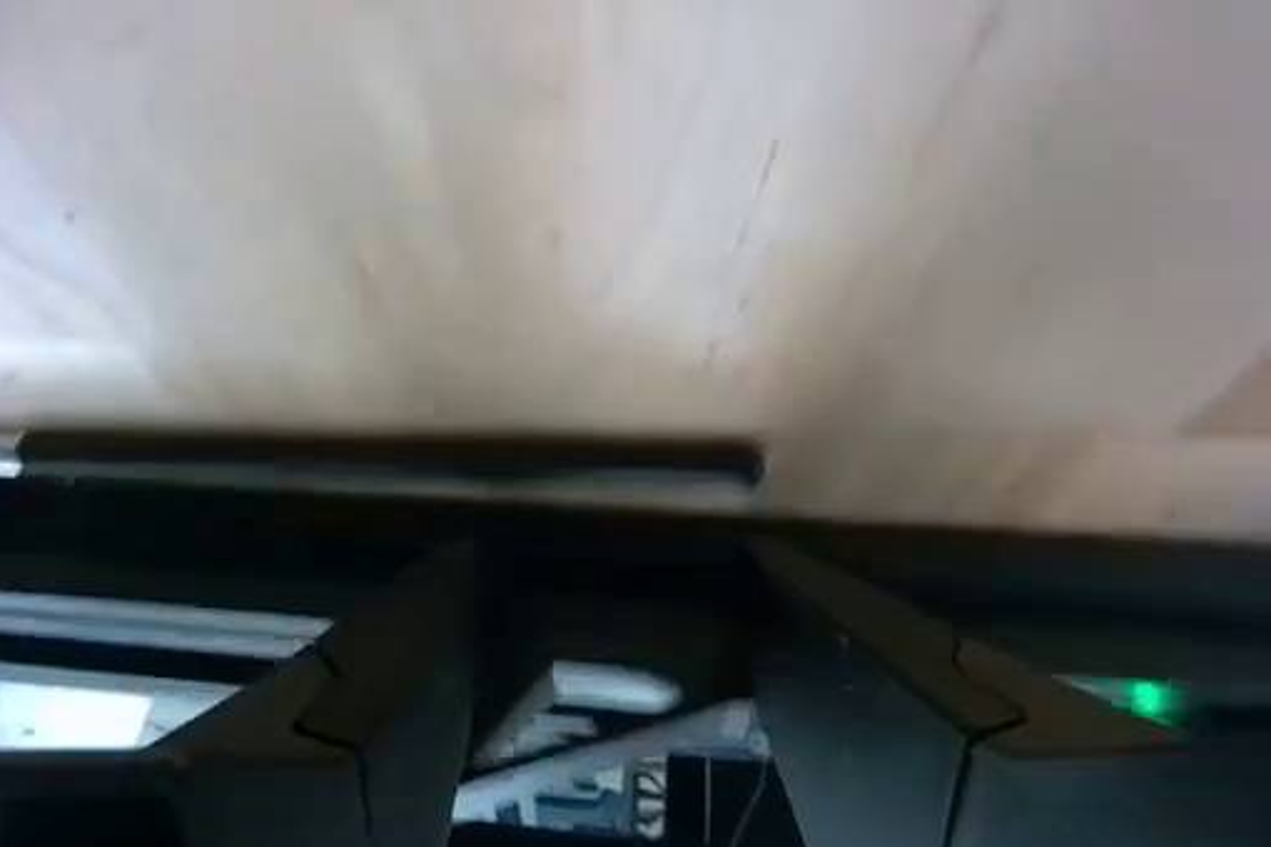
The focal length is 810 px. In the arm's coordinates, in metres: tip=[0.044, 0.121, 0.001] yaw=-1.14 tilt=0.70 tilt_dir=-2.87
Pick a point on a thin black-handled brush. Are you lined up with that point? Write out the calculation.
Thin black-handled brush: at (382, 454)
Spot straight below the gripper: (625, 583)
Offset right in the image ≈ -0.037 m
Offset up in the image ≈ 0.001 m
Image right, in the arm's axes = (cos(yaw), sin(yaw)) = (cos(-1.14), sin(-1.14)) = (0.418, -0.909)
Image up, in the arm's axes = (-sin(yaw), cos(yaw)) = (0.909, 0.418)
Move = offset right × image right + offset up × image up = -0.037 × (0.418, -0.909) + 0.001 × (0.909, 0.418) = (-0.015, 0.034) m
Goal = tip + move = (0.044, 0.121) + (-0.015, 0.034) = (0.029, 0.155) m
Distance to move = √((-0.015)² + 0.034²) = 0.037 m
Lined up (within 0.02 m)? 0.037 ≥ 0.02, so no
